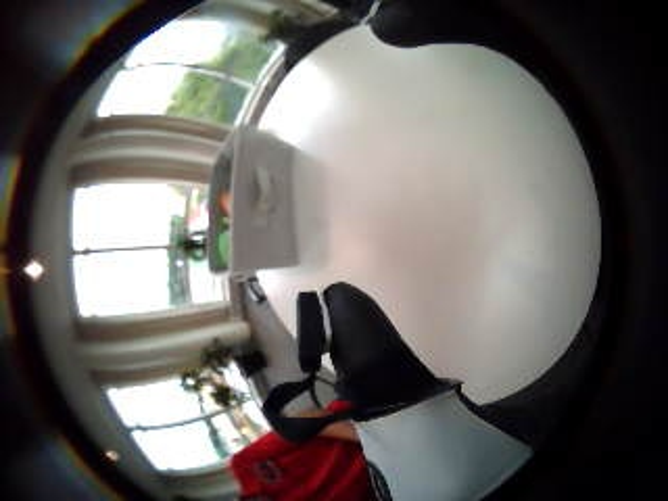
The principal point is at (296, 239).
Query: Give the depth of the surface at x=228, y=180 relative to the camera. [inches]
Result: 19.6 inches
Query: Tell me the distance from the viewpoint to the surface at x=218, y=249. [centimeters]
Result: 46.4 centimeters
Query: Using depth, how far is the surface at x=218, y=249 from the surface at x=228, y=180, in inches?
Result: 9.1 inches
